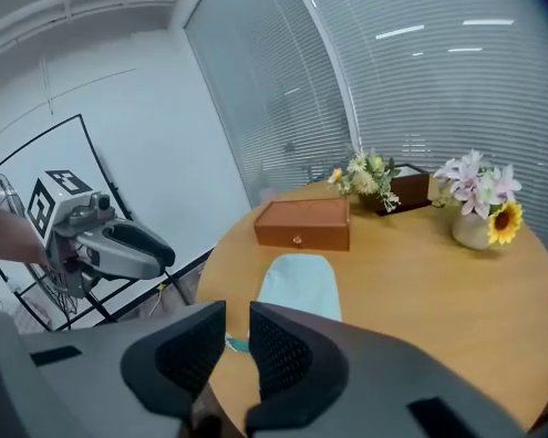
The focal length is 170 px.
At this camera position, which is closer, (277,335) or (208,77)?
(277,335)

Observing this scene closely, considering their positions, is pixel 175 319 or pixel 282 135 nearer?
pixel 175 319

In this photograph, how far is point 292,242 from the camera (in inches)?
17.30

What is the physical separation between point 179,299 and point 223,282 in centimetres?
129.7

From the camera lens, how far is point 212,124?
150.4 cm

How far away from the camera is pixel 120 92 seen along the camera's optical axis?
2.907 feet

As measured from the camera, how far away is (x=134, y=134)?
1055 mm

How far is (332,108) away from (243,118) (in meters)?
0.757

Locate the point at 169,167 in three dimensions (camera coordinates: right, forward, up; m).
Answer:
(-0.943, 1.321, 0.490)

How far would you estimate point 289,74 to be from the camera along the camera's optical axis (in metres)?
0.827

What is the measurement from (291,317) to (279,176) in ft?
4.335

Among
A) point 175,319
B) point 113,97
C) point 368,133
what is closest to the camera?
point 175,319

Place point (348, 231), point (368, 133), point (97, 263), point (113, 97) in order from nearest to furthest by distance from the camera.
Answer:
point (97, 263)
point (348, 231)
point (368, 133)
point (113, 97)

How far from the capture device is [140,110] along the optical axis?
3.422ft

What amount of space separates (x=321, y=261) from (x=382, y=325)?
147 mm

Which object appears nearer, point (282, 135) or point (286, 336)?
point (286, 336)

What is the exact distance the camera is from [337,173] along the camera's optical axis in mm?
474

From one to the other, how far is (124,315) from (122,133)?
5.828 ft

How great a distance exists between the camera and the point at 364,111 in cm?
71.1

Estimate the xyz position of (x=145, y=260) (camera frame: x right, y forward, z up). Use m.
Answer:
(-0.131, 0.138, -0.043)

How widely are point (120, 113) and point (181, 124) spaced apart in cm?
57.7

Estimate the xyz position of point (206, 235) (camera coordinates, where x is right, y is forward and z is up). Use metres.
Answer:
(-0.721, 1.691, -0.173)

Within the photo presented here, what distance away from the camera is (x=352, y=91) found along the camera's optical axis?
68.9 cm
